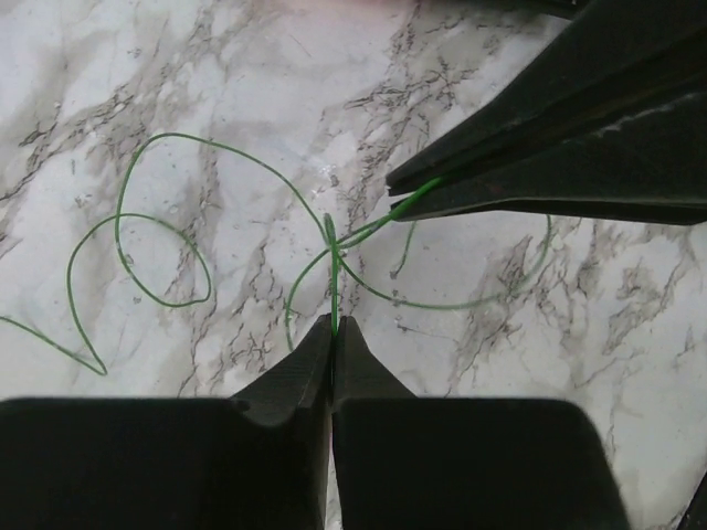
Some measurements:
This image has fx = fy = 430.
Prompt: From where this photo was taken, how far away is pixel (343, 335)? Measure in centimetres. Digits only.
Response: 12.0

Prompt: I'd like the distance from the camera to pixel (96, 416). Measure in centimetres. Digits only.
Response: 3.3

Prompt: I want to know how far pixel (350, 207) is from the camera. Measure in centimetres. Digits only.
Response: 28.5

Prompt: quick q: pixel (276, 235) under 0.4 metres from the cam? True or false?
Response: True.

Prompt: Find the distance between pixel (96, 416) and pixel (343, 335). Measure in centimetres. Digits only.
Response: 8.9

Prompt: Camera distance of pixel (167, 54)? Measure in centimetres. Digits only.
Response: 27.3

